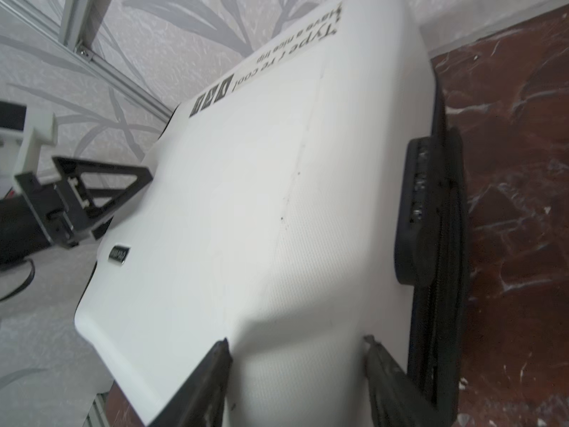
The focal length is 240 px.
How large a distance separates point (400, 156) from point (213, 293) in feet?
0.364

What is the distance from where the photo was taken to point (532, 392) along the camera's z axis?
0.570ft

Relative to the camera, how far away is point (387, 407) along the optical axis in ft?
0.233

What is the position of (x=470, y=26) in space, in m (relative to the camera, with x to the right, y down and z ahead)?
(0.272, -0.255, 0.342)

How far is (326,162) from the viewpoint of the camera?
0.106 meters

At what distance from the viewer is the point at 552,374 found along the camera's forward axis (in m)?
0.171

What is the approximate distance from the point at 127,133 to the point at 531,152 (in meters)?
0.855

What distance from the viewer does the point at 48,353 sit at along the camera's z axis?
0.584 meters

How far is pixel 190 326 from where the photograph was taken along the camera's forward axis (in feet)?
0.415

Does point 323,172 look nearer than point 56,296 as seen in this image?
Yes

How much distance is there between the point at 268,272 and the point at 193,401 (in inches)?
1.77

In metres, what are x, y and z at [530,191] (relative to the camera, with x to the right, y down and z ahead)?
(0.235, -0.020, 0.220)

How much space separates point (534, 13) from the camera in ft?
0.934

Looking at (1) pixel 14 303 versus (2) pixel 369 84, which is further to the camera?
(1) pixel 14 303

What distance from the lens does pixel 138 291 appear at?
0.191 m

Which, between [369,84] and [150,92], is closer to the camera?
[369,84]

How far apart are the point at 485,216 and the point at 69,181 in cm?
40.3
